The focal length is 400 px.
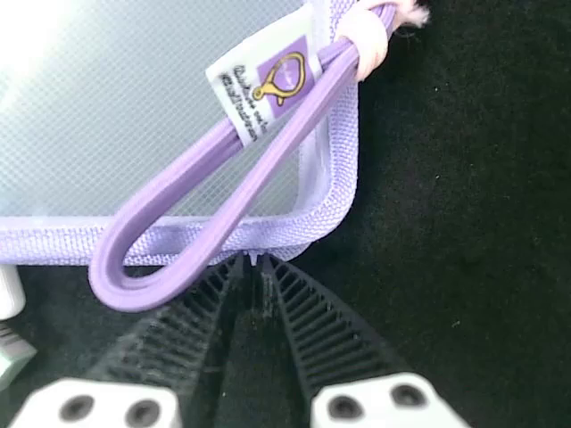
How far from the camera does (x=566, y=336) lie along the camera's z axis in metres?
0.139

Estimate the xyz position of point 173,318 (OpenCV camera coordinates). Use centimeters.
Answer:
(-2.5, 2.6, 9.7)

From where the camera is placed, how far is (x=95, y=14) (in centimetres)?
13.8

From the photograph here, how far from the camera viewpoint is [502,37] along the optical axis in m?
0.143

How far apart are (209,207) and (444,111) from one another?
0.288 ft

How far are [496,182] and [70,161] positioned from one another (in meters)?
0.145

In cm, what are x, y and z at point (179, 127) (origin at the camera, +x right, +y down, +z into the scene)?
(-3.4, -2.7, 13.7)

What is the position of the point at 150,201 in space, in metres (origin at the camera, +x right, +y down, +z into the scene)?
(-0.031, -0.002, 0.098)

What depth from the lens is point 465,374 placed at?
0.137 metres

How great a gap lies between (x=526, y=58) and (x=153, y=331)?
0.150 m

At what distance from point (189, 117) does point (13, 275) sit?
0.075 meters

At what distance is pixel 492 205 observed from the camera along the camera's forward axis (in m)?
0.140

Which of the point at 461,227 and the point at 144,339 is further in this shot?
the point at 461,227

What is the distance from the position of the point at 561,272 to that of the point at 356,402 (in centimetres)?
10.6

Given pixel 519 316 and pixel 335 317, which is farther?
pixel 519 316

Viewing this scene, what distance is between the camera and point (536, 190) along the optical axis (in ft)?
0.464

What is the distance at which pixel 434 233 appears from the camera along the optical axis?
0.457 ft

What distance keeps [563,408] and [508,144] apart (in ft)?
0.304

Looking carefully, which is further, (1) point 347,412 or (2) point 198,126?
(2) point 198,126

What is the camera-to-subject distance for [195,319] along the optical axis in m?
0.097

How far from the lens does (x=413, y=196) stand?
139 mm
